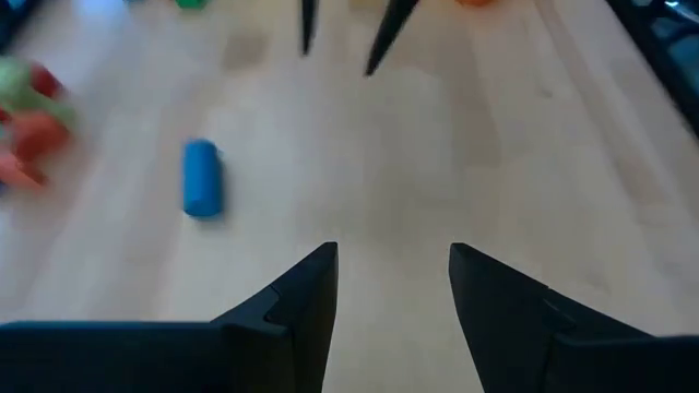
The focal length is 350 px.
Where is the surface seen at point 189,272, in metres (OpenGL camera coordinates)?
(-0.124, -0.055, -0.268)

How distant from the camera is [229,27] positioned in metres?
0.417

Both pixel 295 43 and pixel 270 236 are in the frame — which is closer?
pixel 270 236

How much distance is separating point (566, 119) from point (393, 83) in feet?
0.565

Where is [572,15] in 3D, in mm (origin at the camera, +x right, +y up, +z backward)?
(266, 223, -423)

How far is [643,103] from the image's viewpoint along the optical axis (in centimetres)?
35.1

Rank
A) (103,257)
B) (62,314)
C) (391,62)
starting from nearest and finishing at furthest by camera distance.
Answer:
(62,314)
(103,257)
(391,62)

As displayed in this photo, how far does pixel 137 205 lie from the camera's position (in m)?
0.297

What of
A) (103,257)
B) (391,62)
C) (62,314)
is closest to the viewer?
(62,314)

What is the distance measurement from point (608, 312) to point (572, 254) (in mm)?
46

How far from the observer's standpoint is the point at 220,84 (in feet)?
1.211

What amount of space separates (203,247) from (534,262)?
0.842ft

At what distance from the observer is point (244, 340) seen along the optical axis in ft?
0.137

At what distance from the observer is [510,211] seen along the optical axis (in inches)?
11.46

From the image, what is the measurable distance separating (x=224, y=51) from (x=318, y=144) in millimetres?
175

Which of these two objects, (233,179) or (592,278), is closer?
(592,278)

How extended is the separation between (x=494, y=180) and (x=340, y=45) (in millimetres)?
229

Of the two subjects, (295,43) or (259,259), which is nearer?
(259,259)

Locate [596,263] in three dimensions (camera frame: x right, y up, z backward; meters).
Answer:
(0.186, -0.048, -0.268)

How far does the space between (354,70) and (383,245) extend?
0.202 m

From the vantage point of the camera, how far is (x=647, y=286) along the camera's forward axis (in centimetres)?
25.9

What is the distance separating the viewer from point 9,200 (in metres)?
0.301

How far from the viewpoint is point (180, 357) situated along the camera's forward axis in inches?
1.39
